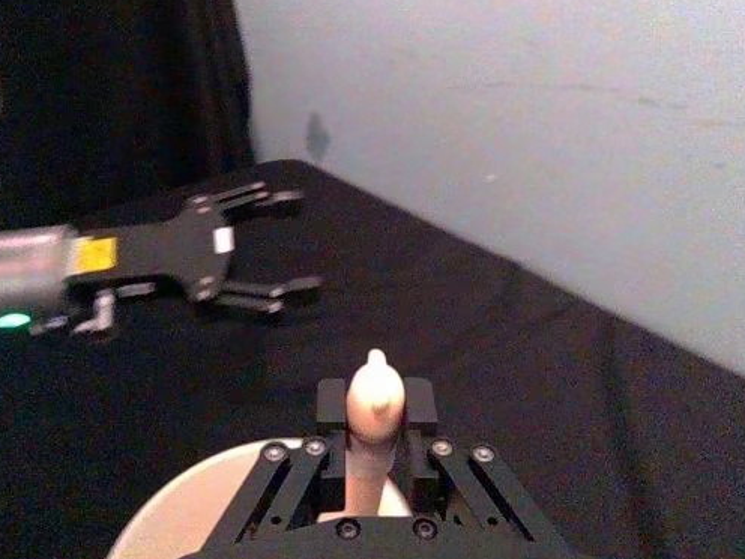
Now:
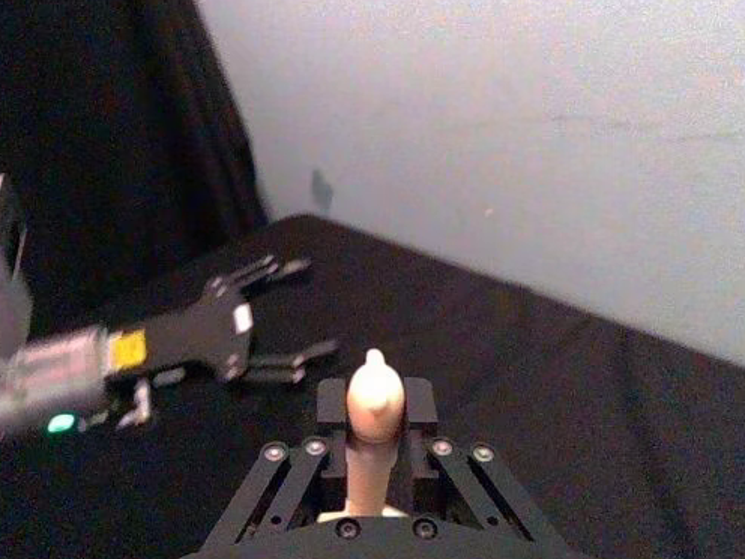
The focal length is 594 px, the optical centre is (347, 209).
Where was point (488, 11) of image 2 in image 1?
out of view
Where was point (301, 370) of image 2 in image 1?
[278, 301]
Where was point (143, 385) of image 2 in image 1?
[107, 294]
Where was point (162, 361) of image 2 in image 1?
[131, 271]
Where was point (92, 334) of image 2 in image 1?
[59, 232]
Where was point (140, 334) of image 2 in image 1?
[111, 240]
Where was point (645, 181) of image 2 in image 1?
[660, 163]
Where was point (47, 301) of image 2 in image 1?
[16, 207]
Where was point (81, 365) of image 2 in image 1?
[42, 263]
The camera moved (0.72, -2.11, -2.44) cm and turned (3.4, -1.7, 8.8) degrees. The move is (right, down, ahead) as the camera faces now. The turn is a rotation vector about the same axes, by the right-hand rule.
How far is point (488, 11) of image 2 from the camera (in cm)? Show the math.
In image 1: out of view, so can't triangulate
Depth: about 48.1 cm
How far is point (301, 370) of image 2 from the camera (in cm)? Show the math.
In image 1: (278, 301)
Lens distortion: small
Corrected for the turn = (278, 301) rotated by (-3.4, 1.7, -8.8) degrees = (313, 345)
Shift in y = 345 - 370 = -25 px
Pixels from centre = 345 - 209 = 136 px
Depth = (focal length * move down - pixels from centre * move ahead) / shift = (594 * (-2.11) - 136 * (-2.44)) / (-25) = (-1253.34 - (-331.84)) / (-25) = -921.5 / (-25) = 36.9 cm
